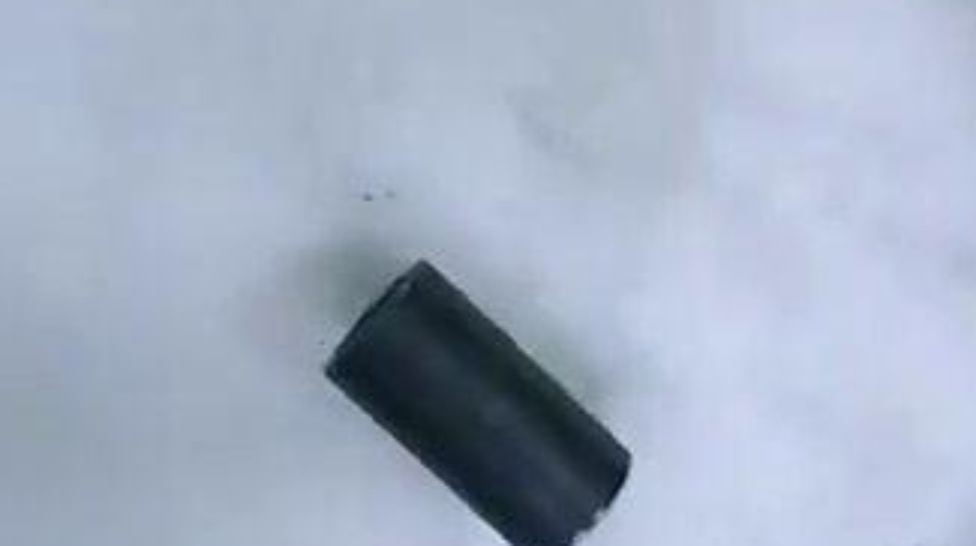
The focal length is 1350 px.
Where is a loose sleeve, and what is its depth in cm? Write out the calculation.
Location: (481, 454)
Endpoints: (367, 308), (597, 523)
Apparent size = sqrt((597 - 367)**2 + (523 - 308)**2) = 315 px
Actual size ~ 3.7 cm
Distance = focal length * actual size / apparent size = 1350 * 3.7 / 315 = 15.9 cm
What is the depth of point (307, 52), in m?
0.15
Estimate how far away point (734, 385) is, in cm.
16.3
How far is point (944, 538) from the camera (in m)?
0.17
